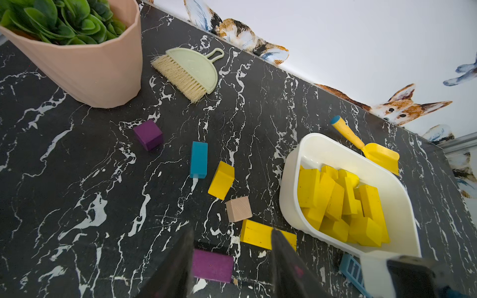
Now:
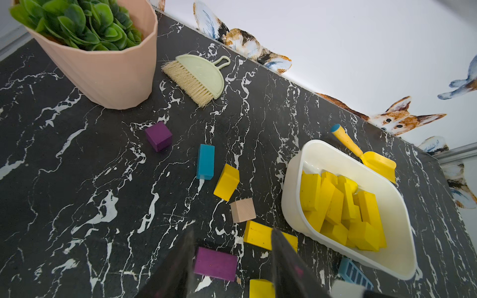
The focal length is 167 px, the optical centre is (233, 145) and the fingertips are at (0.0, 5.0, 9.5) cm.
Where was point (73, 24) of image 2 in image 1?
[44, 17]
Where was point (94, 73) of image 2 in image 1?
[72, 69]
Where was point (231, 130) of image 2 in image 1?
[226, 126]
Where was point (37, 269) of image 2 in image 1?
[22, 277]
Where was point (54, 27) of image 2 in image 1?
[23, 21]
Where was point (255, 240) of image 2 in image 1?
[251, 240]
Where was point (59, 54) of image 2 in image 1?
[31, 50]
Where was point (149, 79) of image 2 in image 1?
[135, 74]
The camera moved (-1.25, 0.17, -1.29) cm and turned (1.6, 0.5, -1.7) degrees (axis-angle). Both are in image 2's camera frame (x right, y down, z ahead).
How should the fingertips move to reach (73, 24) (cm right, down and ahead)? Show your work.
Match in image 1: (44, 17)
Lens distortion: small
With the camera's turn undone = (44, 17) rotated by (-1.6, -0.5, 1.7) degrees = (48, 18)
Disparity in x = 48 - 73 = -25 px
Pixels from centre = 48 - 233 = -185 px
Depth = (focal length * move right - pixels from centre * move ahead) / disparity = (167 * (-1.25) - (-185) * (-1.29)) / (-25) = (-208.75 - 238.65) / (-25) = -447.4 / (-25) = 17.9 cm
Right of the camera: about -17.2 cm
Down from the camera: about -12.1 cm
Offset = (right, down, depth) - fingertips = (-17.2, -12.1, 17.9) - (0.0, 5.0, 9.5) = (-17.2, -17.1, 8.4) cm
Would the fingertips close on that exact spot? no
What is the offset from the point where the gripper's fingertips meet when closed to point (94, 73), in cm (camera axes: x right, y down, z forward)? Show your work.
Match in image 1: (72, 69)
Lens distortion: small
With the camera's turn undone = (72, 69) rotated by (-1.6, -0.5, 1.7) degrees = (73, 69)
Disparity in x = 73 - 94 = -21 px
Pixels from centre = 73 - 233 = -160 px
Depth = (focal length * move right - pixels from centre * move ahead) / disparity = (167 * (-1.25) - (-160) * (-1.29)) / (-21) = (-208.75 - 206.4) / (-21) = -415.15 / (-21) = 19.8 cm
Right of the camera: about -16.5 cm
Down from the camera: about -8.0 cm
Offset = (right, down, depth) - fingertips = (-16.5, -8.0, 19.8) - (0.0, 5.0, 9.5) = (-16.5, -13.0, 10.3) cm
Would the fingertips close on that exact spot? no
